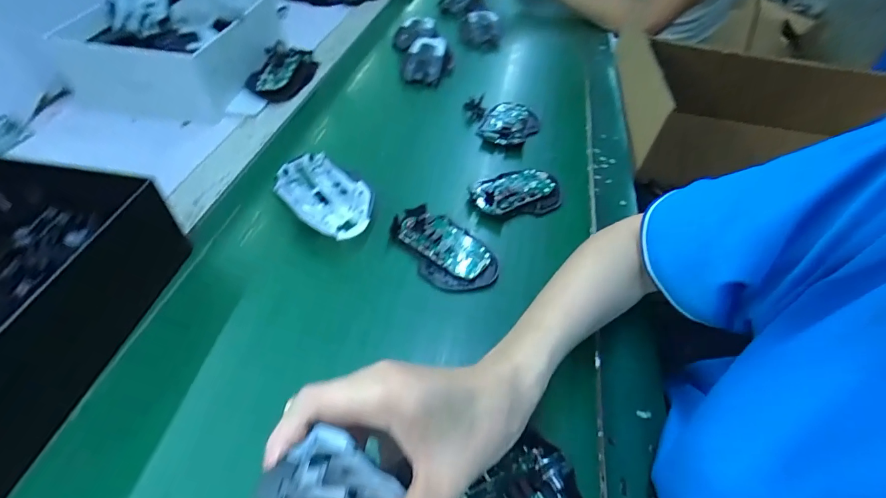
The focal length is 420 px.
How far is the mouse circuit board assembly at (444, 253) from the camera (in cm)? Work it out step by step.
Opposite edges: (395, 215), (490, 285)
Physical span ≈ 11.7 cm
Span in the image = √((490 - 395)² + (285 - 215)²) = 118 px
Distance from the camera = focal length × physical span / span in the image = 420 × 11.7 / 118 = 41.6 cm
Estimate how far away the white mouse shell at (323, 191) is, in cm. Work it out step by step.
Opposite edges: (281, 166), (366, 227)
Physical span ≈ 10.9 cm
Span in the image = √((366 - 281)² + (227 - 166)²) = 105 px
Distance from the camera = focal length × physical span / span in the image = 420 × 10.9 / 105 = 43.6 cm
